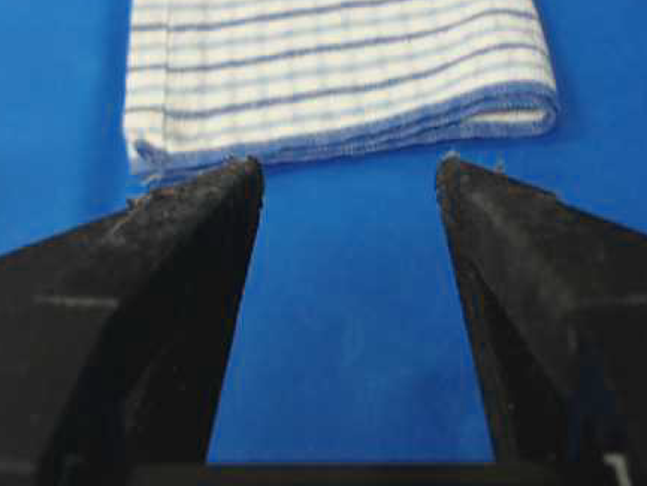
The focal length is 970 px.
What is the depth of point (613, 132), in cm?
38.9
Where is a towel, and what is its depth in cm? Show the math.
Location: (313, 45)
Endpoints: (129, 63), (536, 15)
Apparent span = sqrt((536 - 129)^2 + (63 - 15)^2) = 410 px
True span: about 17.9 cm
Distance = focal length * true span / apparent span = 970 * 17.9 / 410 = 42.3 cm
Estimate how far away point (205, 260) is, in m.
0.120
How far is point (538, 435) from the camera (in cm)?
11.5
